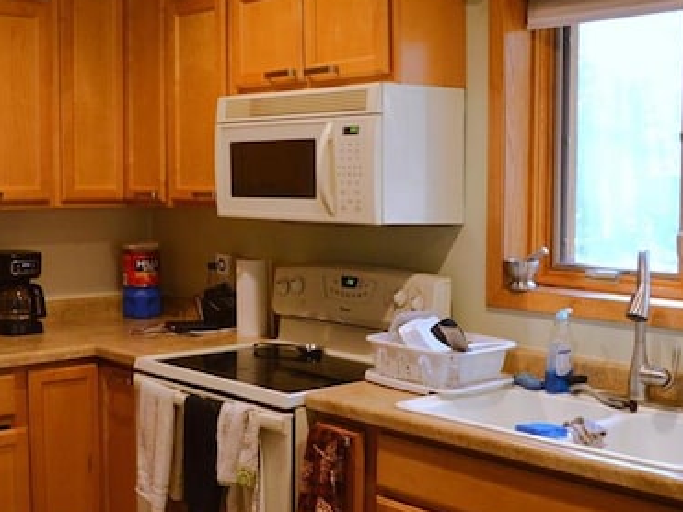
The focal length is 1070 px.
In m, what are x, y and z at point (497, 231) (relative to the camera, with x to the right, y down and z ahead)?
(0.46, -0.07, 3.15)

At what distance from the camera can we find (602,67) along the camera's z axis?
3091 millimetres

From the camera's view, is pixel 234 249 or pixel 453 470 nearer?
pixel 453 470

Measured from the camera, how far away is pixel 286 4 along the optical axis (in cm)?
335

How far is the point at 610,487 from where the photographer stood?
2214 millimetres

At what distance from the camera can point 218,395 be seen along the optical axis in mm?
3068

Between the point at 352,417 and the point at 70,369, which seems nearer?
the point at 352,417

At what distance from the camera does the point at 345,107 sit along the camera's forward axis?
10.2 feet

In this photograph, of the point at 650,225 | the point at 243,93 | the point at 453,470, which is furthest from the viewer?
the point at 243,93

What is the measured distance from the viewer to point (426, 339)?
2.89m

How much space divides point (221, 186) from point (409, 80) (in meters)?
0.80

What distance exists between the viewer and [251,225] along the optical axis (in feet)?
13.3

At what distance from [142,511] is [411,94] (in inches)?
62.3

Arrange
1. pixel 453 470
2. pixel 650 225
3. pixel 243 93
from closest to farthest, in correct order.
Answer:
pixel 453 470, pixel 650 225, pixel 243 93

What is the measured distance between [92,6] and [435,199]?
1.61 metres

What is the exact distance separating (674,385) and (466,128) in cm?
101

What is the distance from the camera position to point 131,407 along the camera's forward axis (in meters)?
3.56

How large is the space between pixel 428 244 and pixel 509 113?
19.6 inches

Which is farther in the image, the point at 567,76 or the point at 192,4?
the point at 192,4

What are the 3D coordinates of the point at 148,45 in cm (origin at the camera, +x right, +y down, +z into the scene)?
(-72, -79, 401)

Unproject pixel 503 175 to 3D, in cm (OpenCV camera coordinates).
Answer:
(48, -24, 314)

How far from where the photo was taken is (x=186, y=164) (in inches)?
151

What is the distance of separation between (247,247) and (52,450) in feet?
3.45
